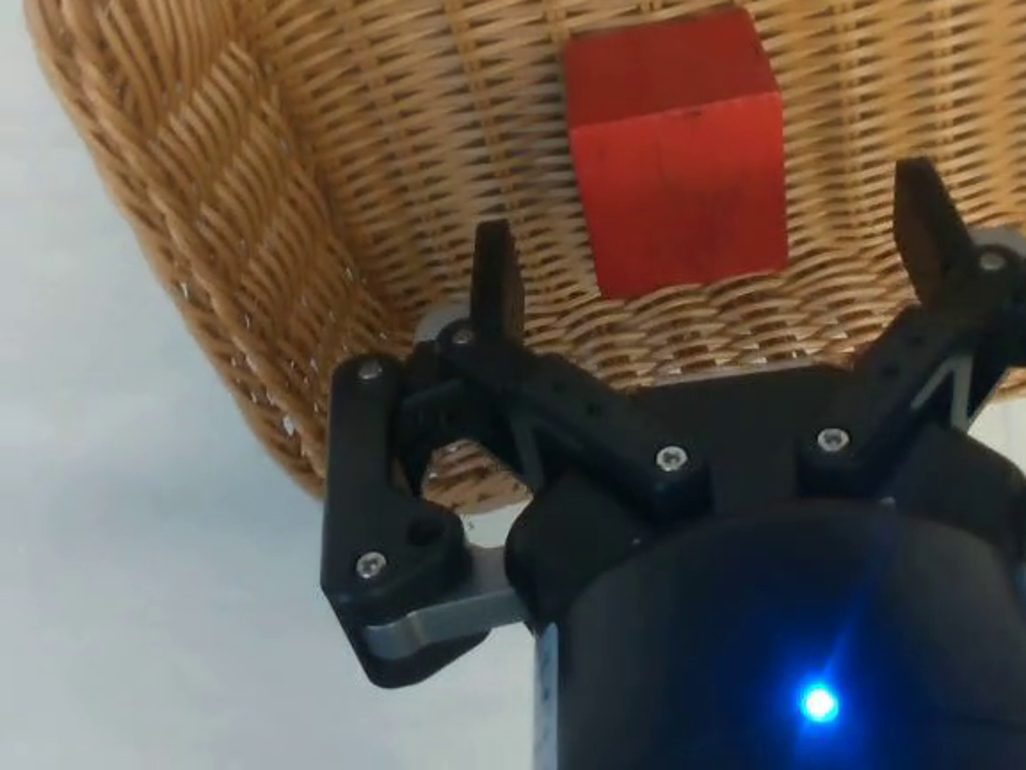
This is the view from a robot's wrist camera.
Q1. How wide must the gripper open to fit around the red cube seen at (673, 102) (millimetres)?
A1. Close to 48 millimetres.

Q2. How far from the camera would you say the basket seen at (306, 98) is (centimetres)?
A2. Looks like 29.7 centimetres.

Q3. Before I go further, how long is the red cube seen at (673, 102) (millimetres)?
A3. Best guess, 69 millimetres.

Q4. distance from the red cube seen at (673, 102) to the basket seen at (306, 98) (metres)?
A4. I get 0.108 metres.

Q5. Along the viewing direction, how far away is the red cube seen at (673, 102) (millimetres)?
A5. I'd say 249 millimetres.

